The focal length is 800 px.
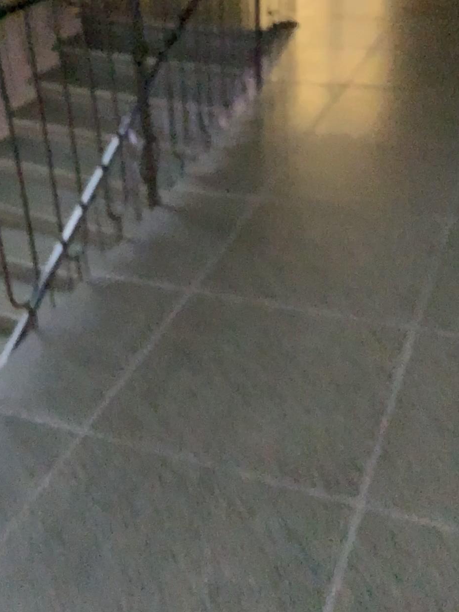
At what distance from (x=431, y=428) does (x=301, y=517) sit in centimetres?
42

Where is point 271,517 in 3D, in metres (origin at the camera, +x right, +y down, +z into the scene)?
(0.09, 0.45, 1.77)

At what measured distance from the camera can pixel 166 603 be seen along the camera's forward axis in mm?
1606

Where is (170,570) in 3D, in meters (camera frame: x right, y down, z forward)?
(-0.12, 0.53, 1.67)

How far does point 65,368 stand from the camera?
224 cm

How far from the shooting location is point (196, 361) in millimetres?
2245

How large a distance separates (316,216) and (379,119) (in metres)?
1.02

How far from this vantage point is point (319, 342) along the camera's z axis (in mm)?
2287

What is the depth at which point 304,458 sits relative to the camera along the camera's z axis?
1.91 metres

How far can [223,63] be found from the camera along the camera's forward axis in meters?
3.96

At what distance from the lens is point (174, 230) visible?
2860 millimetres

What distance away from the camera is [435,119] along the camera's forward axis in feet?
12.0

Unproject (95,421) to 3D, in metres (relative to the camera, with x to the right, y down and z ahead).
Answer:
(-0.34, 0.29, 2.05)

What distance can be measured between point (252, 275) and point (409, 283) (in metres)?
0.49

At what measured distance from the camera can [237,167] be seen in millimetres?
3314

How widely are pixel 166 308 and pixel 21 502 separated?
2.65 ft
